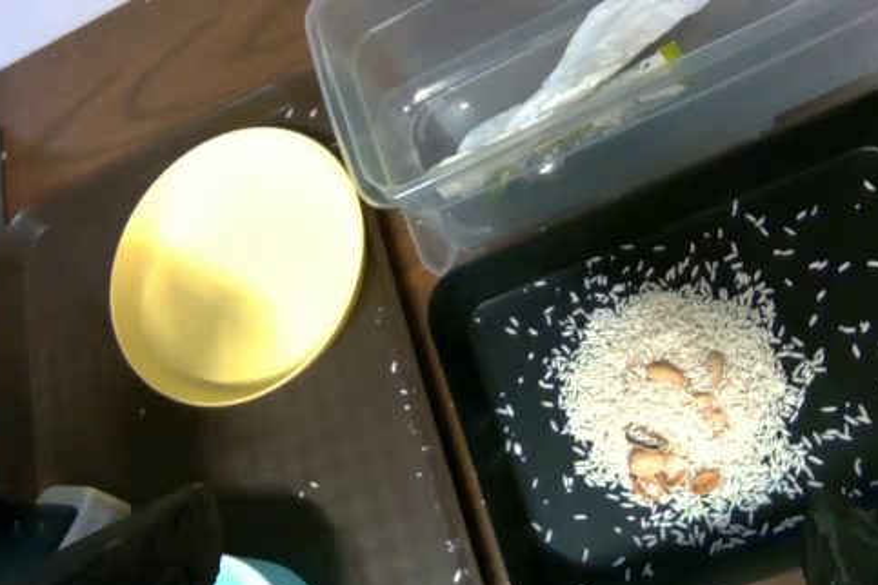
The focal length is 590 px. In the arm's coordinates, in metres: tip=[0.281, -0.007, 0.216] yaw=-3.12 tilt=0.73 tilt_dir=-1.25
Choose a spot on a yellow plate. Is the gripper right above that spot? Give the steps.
Yellow plate: pixel (240, 251)
Going straight down, the gripper lands at: (614, 501)
Gap right in the image: about -0.238 m
Gap up in the image: about 0.156 m
Image right, in the arm's axes = (cos(yaw), sin(yaw)) = (cos(-3.12), sin(-3.12)) = (-1.000, -0.022)
Image up, in the arm's axes = (-sin(yaw), cos(yaw)) = (0.022, -1.000)
Move = gap right * image right + gap up * image up = -0.238 * (-1.000, -0.022) + 0.156 * (0.022, -1.000) = (0.241, -0.151) m
New position = tip + move = (0.281, -0.007) + (0.241, -0.151) = (0.522, -0.158) m
Length of the move = sqrt(0.241^2 + (-0.151)^2) = 0.284 m
Lined up (within 0.02 m)? 0.284 >= 0.02, so no
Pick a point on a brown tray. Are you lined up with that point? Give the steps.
Brown tray: pixel (337, 435)
Going straight down, the gripper lands at: (614, 501)
Gap right in the image: about -0.159 m
Gap up in the image: about 0.035 m
Image right, in the arm's axes = (cos(yaw), sin(yaw)) = (cos(-3.12), sin(-3.12)) = (-1.000, -0.022)
Image up, in the arm's axes = (-sin(yaw), cos(yaw)) = (0.022, -1.000)
Move = gap right * image right + gap up * image up = -0.159 * (-1.000, -0.022) + 0.035 * (0.022, -1.000) = (0.160, -0.032) m
New position = tip + move = (0.281, -0.007) + (0.160, -0.032) = (0.441, -0.039) m
Length of the move = sqrt(0.160^2 + (-0.032)^2) = 0.163 m
Lined up (within 0.02 m)? 0.163 >= 0.02, so no
